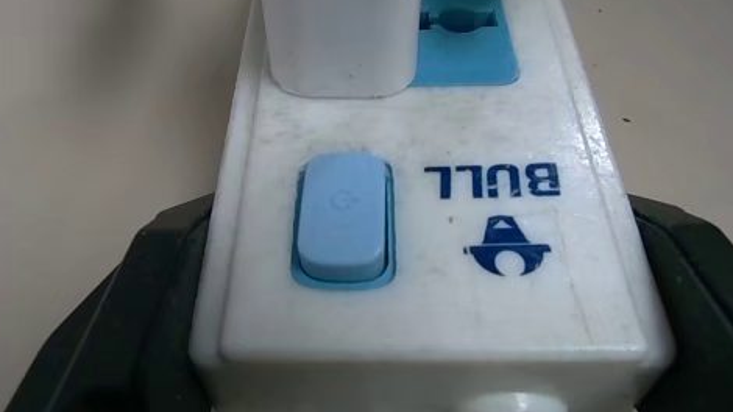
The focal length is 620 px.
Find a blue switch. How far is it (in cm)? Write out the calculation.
Pixel: (340, 241)
Endpoints: (298, 218), (387, 218)
Apparent span = 387 - 298 = 89 px
Physical span ≈ 1.1 cm
Depth = focal length * physical span / apparent span = 620 * 1.1 / 89 = 7.7 cm
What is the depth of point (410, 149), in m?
0.09
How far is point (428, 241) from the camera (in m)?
0.08
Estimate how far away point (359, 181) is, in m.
0.08
